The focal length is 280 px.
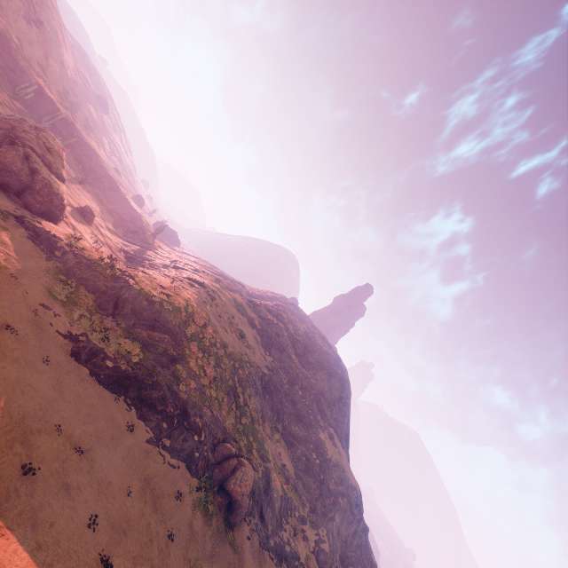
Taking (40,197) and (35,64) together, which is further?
(35,64)

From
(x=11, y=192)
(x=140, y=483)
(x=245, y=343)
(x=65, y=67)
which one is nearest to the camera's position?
(x=140, y=483)

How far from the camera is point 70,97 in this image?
219 feet

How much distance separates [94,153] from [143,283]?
55.9 meters

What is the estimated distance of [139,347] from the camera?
22.1 m

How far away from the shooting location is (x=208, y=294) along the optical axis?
1556 inches

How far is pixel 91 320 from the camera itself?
784 inches

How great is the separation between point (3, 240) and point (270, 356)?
3634 cm

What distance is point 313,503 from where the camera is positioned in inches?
1405

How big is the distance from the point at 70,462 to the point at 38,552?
404cm

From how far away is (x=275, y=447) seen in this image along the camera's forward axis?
3550cm

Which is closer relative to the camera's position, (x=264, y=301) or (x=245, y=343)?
(x=245, y=343)

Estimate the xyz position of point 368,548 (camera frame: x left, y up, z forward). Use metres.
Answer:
(-13.15, -41.10, 44.06)

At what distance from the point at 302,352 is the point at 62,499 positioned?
47908mm

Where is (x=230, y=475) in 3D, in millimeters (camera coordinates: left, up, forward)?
(4378, -15594, 23156)

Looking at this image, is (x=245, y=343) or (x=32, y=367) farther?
(x=245, y=343)

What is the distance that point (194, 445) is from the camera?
21812 millimetres

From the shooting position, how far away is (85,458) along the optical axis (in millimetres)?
13930

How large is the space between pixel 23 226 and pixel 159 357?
13.7 metres

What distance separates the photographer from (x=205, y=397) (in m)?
25.0

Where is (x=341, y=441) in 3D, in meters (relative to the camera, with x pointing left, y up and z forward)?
(-10.75, -29.59, 53.34)

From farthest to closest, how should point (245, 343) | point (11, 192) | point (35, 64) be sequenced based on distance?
point (35, 64), point (245, 343), point (11, 192)

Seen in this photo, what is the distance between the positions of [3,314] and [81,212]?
1222 inches
